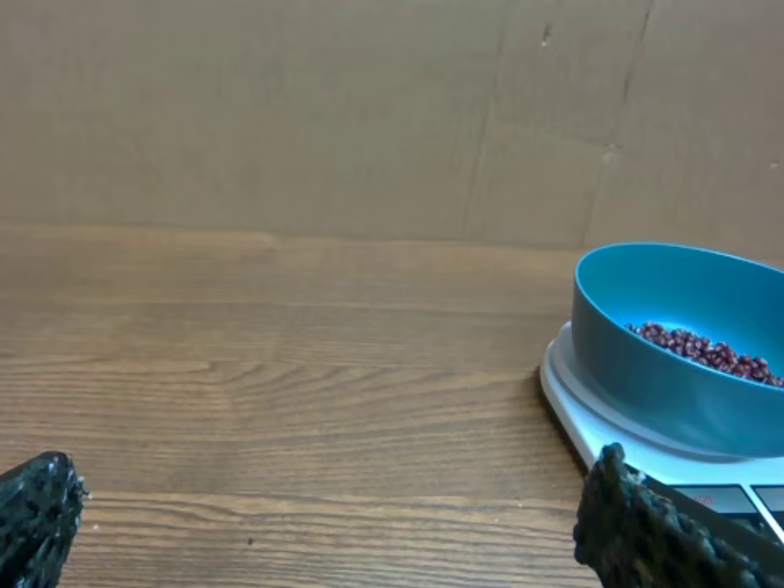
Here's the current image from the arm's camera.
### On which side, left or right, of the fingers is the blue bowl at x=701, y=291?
right

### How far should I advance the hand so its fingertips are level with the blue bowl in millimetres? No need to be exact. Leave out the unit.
273

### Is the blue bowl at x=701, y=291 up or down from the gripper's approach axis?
down

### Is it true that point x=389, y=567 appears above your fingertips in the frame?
no

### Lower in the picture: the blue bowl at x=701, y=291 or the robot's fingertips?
the robot's fingertips

